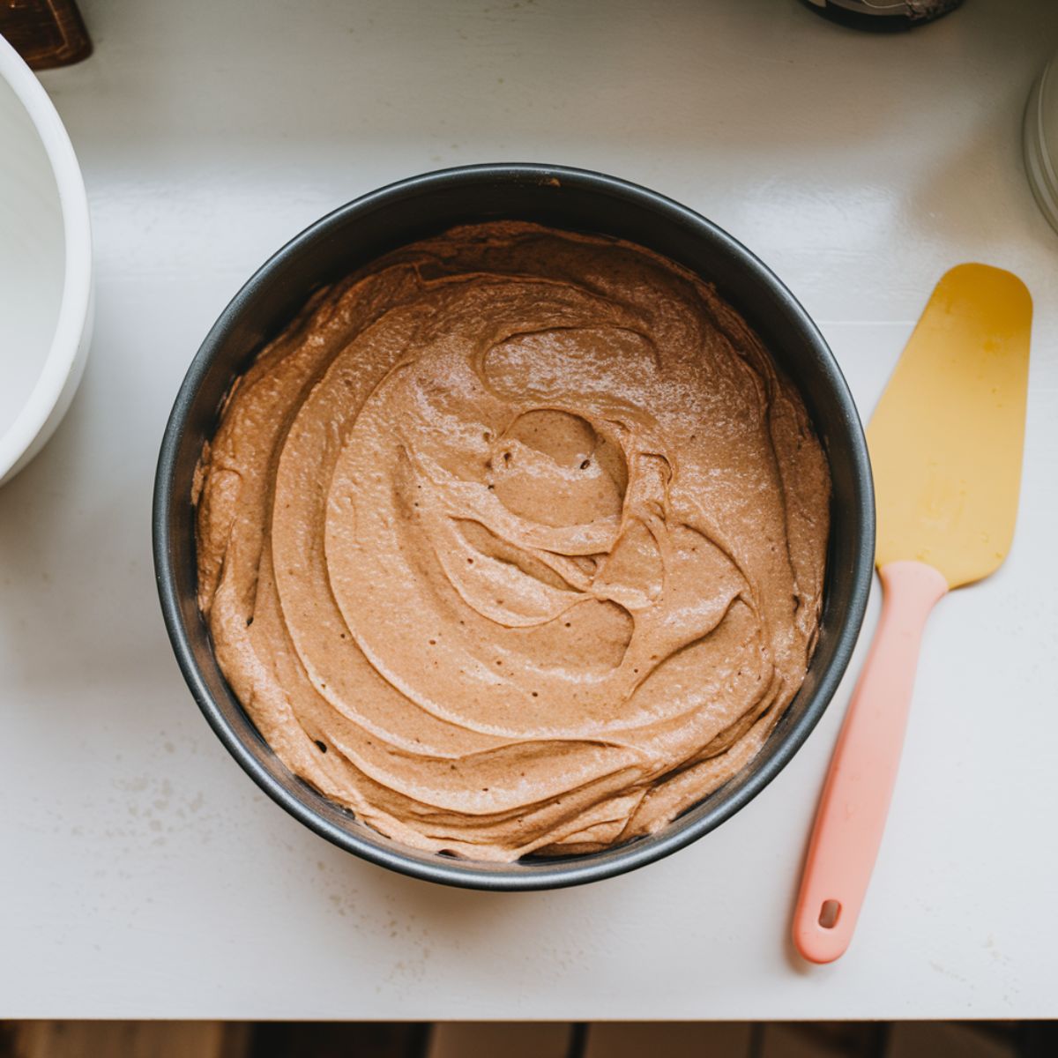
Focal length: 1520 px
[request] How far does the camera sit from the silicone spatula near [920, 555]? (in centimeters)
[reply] around 52.9 centimeters
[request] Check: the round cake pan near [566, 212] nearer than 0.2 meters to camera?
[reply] no
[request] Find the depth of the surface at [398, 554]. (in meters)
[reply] around 0.516 meters
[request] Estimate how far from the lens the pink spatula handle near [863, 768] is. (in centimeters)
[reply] around 52.0 centimeters
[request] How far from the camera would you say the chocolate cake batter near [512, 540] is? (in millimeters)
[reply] around 516 millimeters
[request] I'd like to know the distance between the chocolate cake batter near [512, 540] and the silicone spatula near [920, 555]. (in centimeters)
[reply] around 14.3 centimeters
